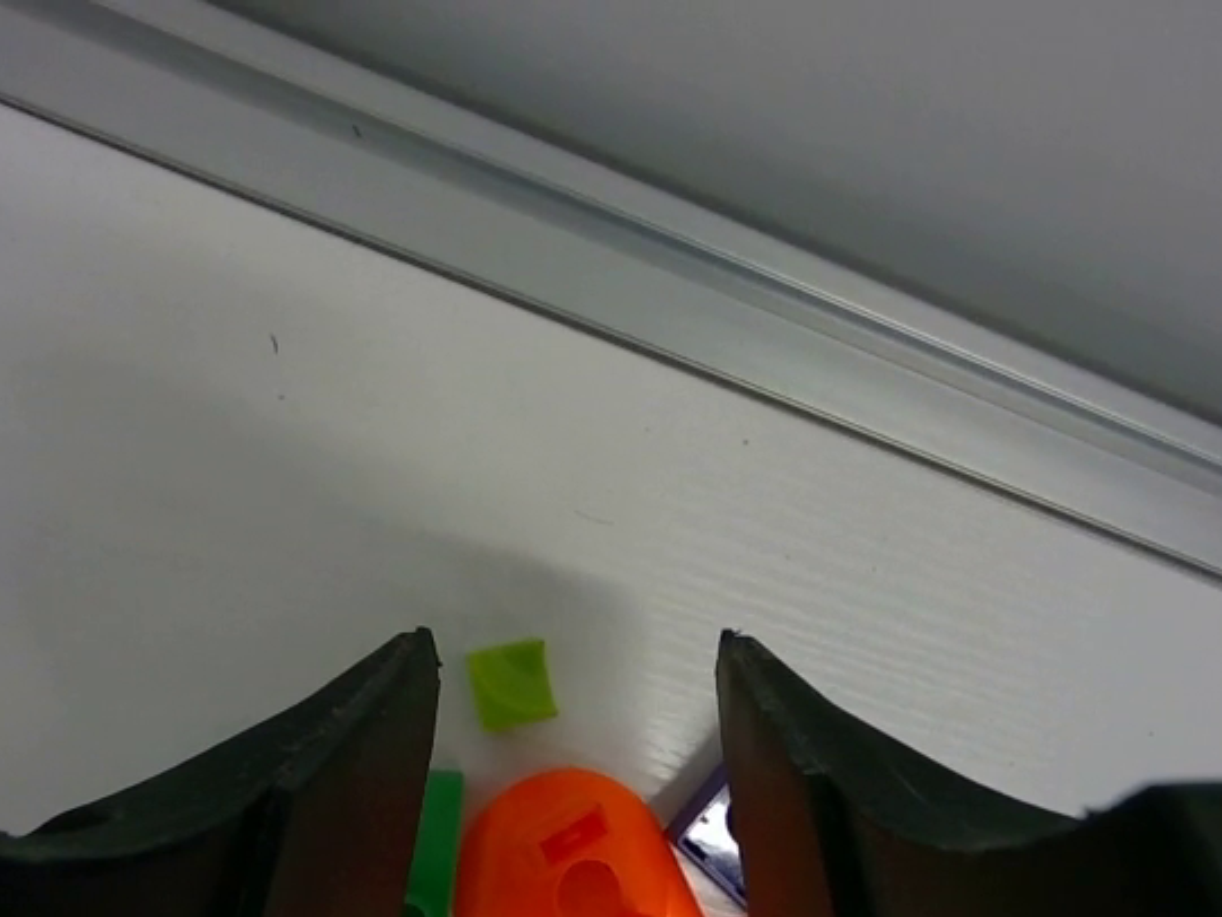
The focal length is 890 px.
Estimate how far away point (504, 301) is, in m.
0.20
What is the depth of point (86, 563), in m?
0.17
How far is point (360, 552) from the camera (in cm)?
18.2
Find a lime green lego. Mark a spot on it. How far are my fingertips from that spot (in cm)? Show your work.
Where the fingertips would meet: pixel (573, 653), depth ≈ 14.9 cm
Lime green lego: pixel (511, 694), depth ≈ 18.0 cm
Ahead = object depth − fingertip depth = 18.0 − 14.9 = 3.1 cm
Right of the fingertips ≈ -1.4 cm
Down from the fingertips ≈ 1.2 cm
Total distance = √(ahead² + right² + down²) = √(3.1² + (-1.4)² + 1.2²) = 3.6 cm
